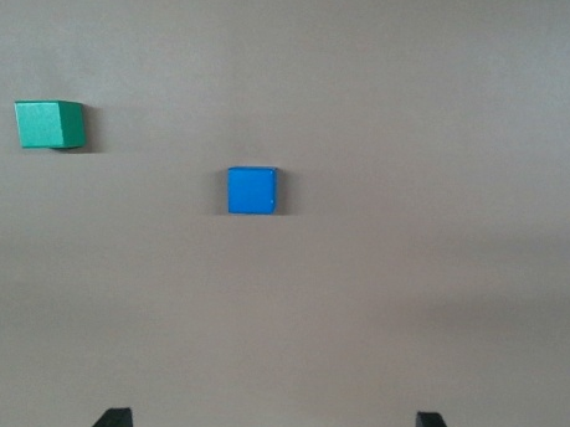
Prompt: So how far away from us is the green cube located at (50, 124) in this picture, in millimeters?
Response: That's 533 mm.

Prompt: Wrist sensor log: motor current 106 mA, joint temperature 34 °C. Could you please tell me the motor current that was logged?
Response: The logged motor current was 106 mA.

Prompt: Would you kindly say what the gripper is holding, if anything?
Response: Nothing.

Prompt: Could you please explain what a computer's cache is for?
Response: A cache keeps frequently used data close at hand so that it can be accessed more quickly.

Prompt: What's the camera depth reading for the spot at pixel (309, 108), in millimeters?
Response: That's 562 mm.

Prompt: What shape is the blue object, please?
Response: The blue object is shaped like a cube.

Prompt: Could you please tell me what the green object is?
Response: The green object is a small block.

